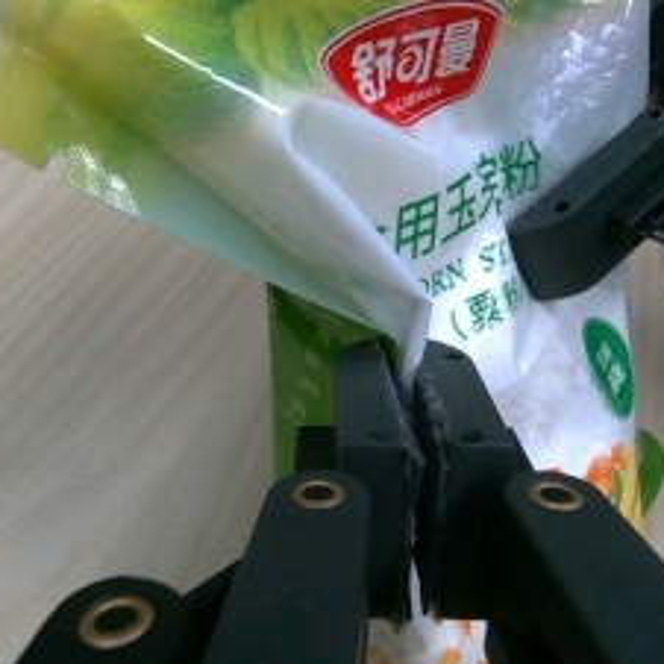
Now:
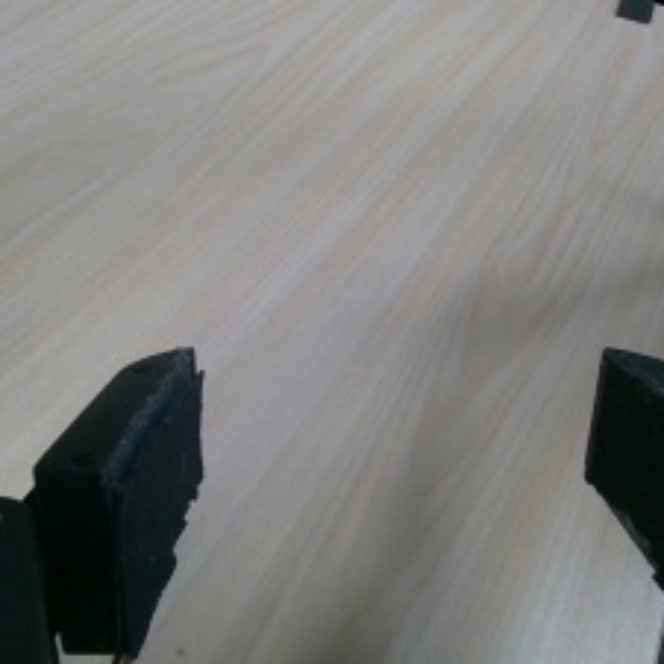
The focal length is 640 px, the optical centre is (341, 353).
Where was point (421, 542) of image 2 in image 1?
out of view
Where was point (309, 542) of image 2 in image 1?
out of view
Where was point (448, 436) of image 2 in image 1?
out of view
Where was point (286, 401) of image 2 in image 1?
out of view
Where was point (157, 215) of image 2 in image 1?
out of view
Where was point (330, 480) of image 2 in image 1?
out of view
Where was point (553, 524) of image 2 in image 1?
out of view
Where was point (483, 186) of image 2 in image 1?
out of view
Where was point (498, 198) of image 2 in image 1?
out of view
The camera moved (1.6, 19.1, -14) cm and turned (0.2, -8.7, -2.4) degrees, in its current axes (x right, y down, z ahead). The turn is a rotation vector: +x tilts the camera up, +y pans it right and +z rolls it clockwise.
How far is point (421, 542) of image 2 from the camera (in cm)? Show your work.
In image 1: out of view, so can't triangulate
Depth ≈ 16.6 cm
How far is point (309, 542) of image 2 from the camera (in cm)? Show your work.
In image 1: out of view, so can't triangulate
Depth ≈ 16.3 cm
